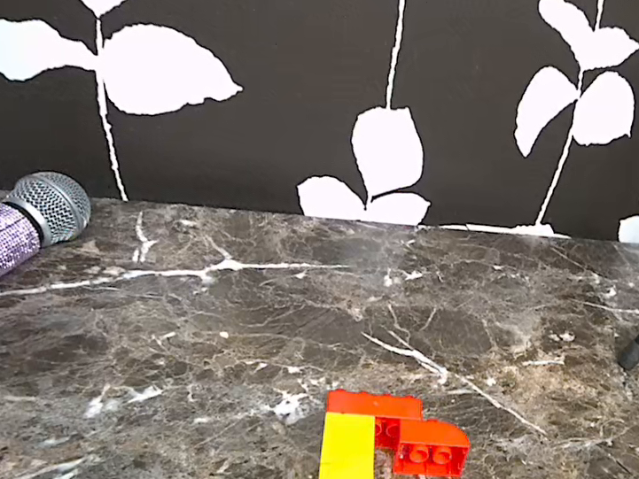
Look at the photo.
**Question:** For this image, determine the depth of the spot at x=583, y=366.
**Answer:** About 49.4 centimeters.

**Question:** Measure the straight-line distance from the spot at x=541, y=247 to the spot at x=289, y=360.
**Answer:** About 32.8 centimeters.

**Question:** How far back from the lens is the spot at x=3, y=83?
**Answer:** About 61.0 centimeters.

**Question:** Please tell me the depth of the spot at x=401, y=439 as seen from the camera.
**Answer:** About 38.1 centimeters.

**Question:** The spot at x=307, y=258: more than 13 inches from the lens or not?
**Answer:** Yes.

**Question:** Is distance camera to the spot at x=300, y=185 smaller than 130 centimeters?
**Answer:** Yes.

